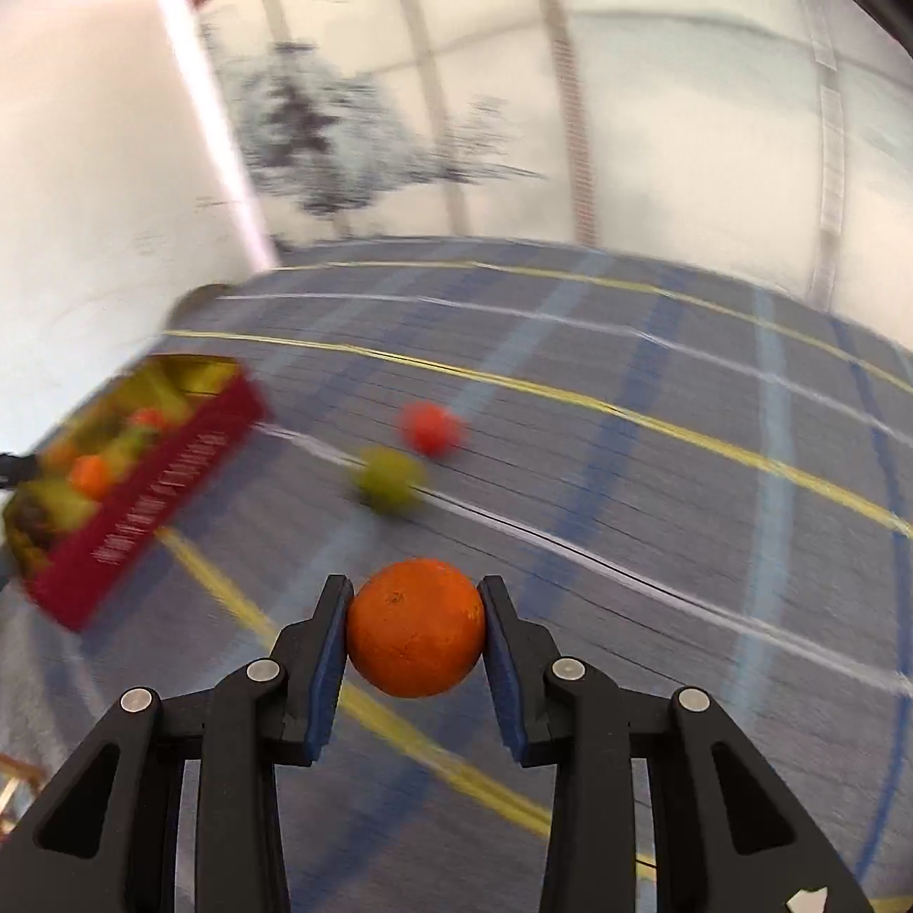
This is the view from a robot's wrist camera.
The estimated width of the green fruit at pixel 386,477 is 3.2cm.
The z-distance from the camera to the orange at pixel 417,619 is 9.6cm.
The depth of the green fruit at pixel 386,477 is 21.0cm.
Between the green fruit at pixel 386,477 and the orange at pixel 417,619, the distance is 11.9cm.
